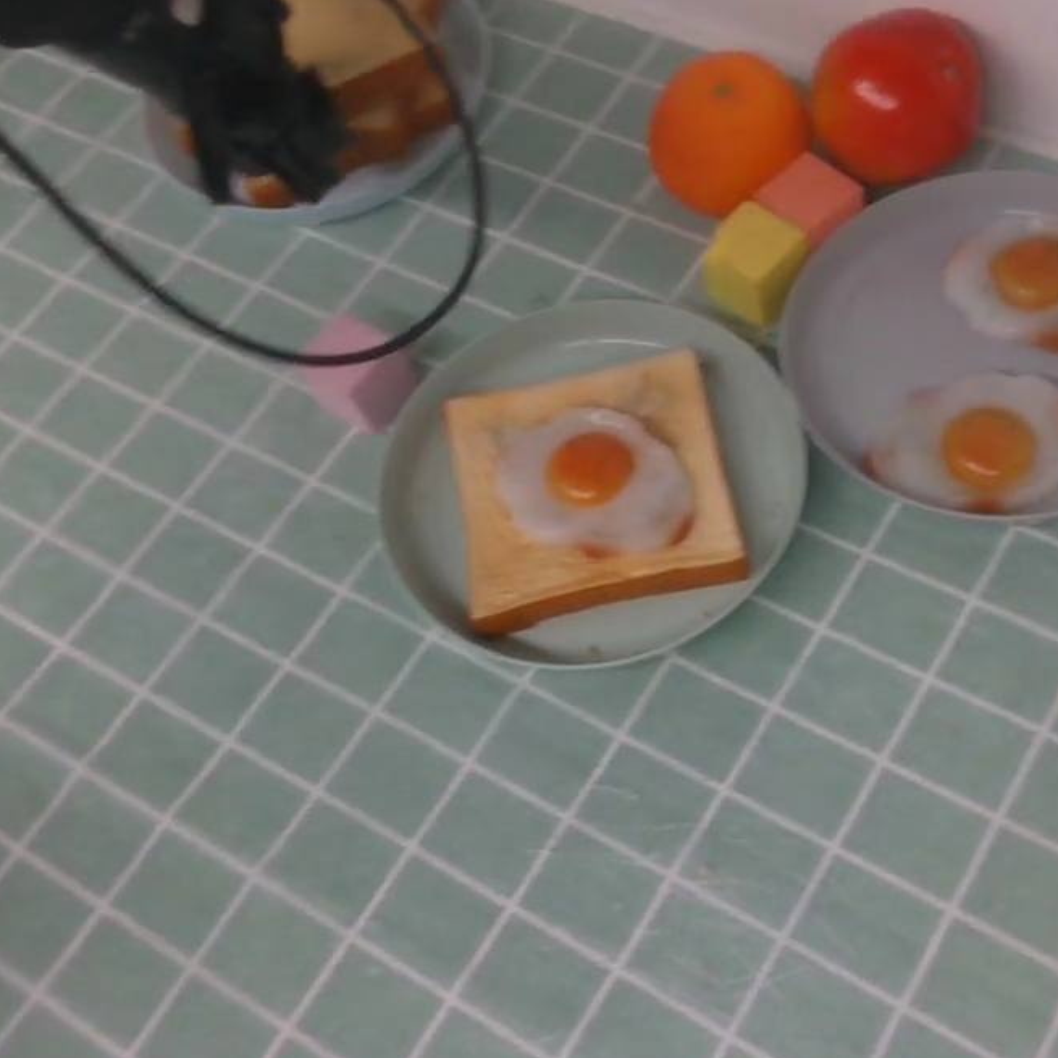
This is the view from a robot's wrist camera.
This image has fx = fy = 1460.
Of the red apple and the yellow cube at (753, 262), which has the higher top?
the red apple
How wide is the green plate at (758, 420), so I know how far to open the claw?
~18.6 cm
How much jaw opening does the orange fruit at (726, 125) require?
~7.5 cm
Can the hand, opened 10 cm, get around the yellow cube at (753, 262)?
yes
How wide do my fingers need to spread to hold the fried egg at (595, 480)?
~8.3 cm
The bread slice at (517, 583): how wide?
~11.3 cm
